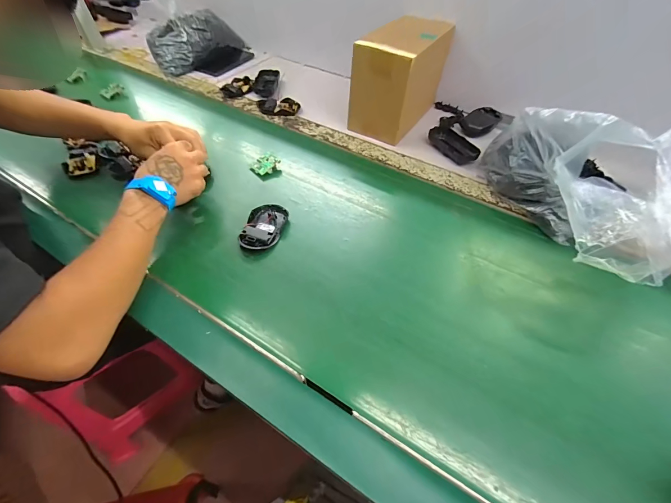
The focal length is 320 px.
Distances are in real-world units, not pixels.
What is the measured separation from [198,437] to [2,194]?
877 mm

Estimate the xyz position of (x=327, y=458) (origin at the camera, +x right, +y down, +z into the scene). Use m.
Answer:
(-0.008, 0.199, 0.304)

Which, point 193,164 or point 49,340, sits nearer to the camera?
point 49,340

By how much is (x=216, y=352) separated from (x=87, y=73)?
902 mm

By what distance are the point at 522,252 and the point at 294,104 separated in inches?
22.37

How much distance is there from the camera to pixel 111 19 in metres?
1.09

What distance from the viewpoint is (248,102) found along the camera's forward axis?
746 mm

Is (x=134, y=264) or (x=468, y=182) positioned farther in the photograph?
(x=468, y=182)

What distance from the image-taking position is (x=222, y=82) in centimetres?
79.5

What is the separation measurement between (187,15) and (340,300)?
87.7cm

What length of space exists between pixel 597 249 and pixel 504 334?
0.17 m

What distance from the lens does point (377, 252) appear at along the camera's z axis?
48.2 centimetres

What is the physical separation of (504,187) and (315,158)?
1.129 ft

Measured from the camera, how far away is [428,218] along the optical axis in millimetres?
518

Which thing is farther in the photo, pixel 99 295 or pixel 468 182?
pixel 468 182

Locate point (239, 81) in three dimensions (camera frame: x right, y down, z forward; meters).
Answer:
(-0.241, -0.426, 0.790)

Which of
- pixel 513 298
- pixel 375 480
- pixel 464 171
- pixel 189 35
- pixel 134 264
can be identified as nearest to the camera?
pixel 375 480

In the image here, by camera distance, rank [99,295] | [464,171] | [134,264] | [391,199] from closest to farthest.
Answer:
[99,295]
[134,264]
[391,199]
[464,171]

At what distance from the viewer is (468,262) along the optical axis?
18.80 inches

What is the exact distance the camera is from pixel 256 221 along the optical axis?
0.51 m

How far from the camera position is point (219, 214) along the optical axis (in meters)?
0.52

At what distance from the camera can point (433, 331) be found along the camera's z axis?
41.7 cm

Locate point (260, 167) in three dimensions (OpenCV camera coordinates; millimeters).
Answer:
(-140, -157, 588)
